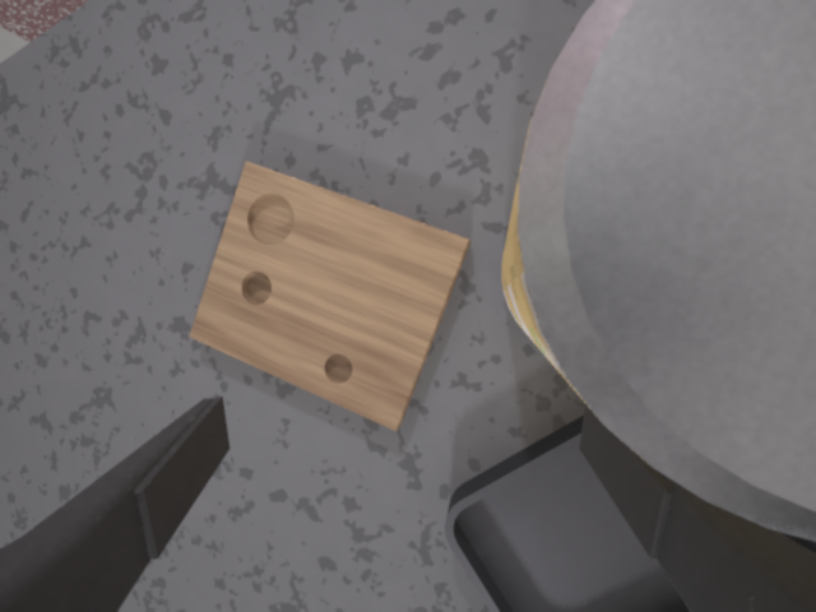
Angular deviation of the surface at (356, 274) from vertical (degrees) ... 90°
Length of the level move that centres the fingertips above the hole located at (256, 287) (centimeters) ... 8 cm
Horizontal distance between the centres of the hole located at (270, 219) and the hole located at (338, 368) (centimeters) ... 7 cm
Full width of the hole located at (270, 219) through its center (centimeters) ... 2 cm
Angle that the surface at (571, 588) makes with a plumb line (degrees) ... 90°
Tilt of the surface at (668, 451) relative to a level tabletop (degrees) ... 45°
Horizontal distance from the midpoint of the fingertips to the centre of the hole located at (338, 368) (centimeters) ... 4 cm
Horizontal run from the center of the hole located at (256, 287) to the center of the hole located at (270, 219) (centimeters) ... 3 cm
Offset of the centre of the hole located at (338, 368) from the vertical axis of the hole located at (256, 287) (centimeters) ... 5 cm
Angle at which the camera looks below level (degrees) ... 78°
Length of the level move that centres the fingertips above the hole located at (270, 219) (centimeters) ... 9 cm
